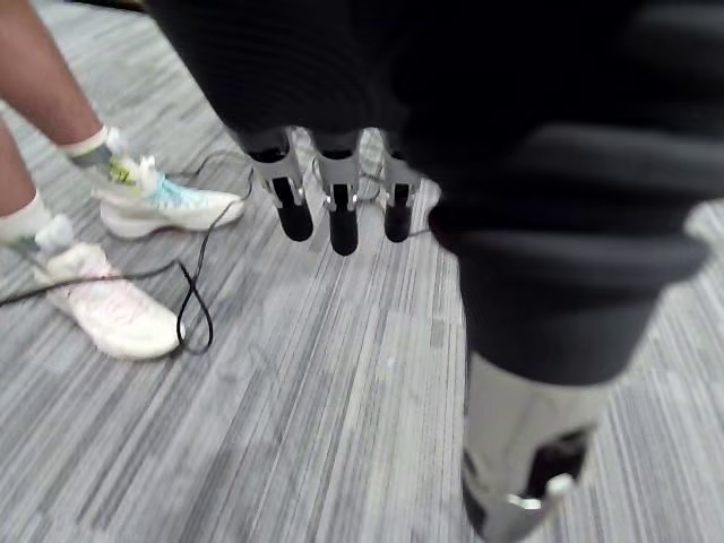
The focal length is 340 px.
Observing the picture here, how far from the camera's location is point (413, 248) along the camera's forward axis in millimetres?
791

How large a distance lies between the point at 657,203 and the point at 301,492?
1.779 feet

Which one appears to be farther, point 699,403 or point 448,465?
point 699,403

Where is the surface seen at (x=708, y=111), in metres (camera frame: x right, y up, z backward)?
(0.047, 0.024, -0.047)

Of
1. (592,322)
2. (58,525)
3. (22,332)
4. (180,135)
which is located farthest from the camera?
(180,135)

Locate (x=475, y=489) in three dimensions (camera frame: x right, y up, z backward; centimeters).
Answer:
(3.2, -6.4, -10.6)

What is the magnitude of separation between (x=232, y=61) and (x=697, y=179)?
3.18 inches

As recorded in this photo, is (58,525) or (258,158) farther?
(58,525)

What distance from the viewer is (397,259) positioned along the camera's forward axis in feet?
2.50

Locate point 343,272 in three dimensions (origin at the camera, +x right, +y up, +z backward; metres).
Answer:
(-0.060, 0.021, -0.721)

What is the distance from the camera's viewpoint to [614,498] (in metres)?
0.53

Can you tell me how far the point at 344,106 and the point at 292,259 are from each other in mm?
666

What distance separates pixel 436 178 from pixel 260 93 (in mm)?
42

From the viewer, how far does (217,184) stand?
0.83 metres

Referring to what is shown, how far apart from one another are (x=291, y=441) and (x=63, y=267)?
49.2cm

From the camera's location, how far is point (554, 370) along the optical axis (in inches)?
2.71

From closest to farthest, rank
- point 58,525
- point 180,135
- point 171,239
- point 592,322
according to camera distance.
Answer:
point 592,322, point 58,525, point 171,239, point 180,135

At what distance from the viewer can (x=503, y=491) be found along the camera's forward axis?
98mm

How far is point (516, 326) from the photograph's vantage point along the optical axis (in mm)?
68

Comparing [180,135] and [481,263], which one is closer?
[481,263]

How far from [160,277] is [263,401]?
0.32 metres

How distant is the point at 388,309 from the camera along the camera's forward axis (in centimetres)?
68.1

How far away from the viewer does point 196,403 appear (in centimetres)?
52.7
